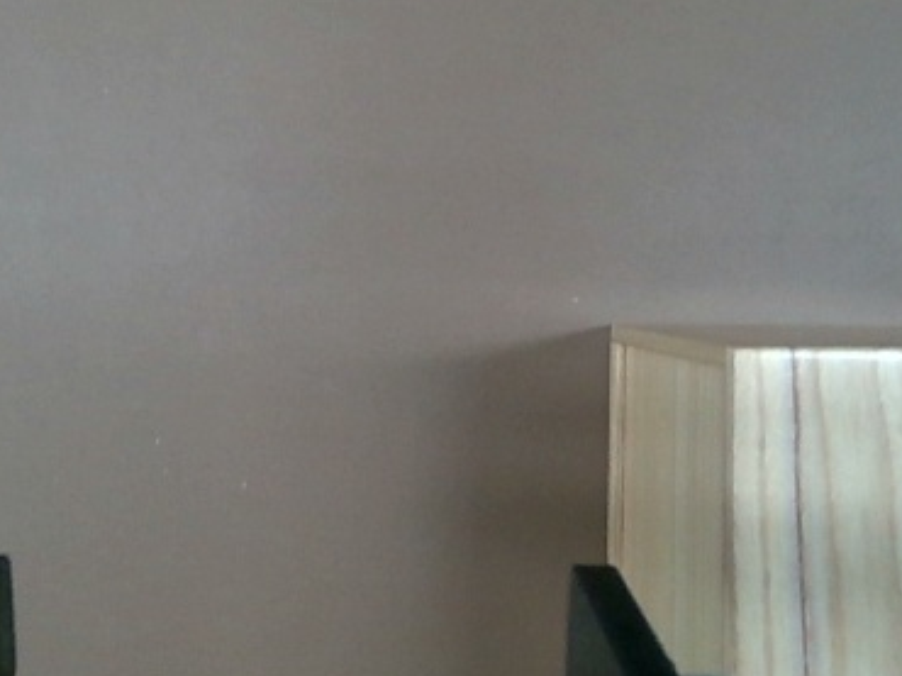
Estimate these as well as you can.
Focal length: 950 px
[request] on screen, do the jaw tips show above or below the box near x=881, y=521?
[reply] The jaw tips appear below the box near x=881, y=521 in the picture.
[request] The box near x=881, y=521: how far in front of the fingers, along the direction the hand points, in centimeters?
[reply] Looks like 26.4 cm.
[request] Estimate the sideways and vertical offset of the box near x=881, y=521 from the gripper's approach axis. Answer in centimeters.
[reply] It's 25.5 cm right and 8.1 cm down.
